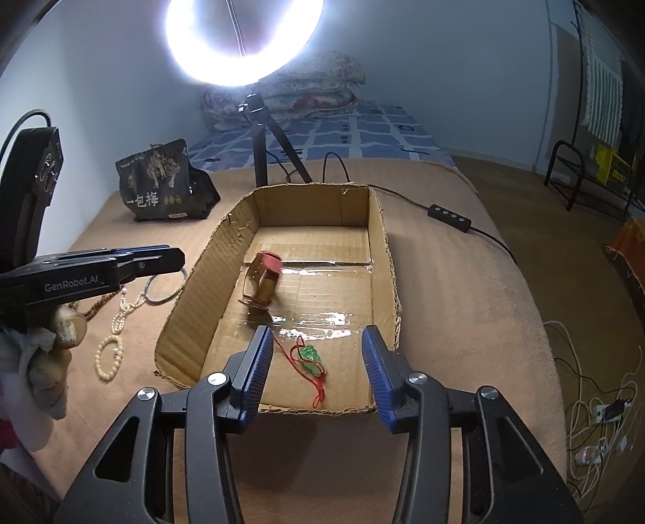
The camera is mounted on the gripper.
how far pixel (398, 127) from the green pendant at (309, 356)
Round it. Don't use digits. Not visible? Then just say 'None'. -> Ninety-one centimetres
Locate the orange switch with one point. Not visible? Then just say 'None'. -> None
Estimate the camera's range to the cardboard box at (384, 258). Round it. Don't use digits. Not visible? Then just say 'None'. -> Twenty-two centimetres
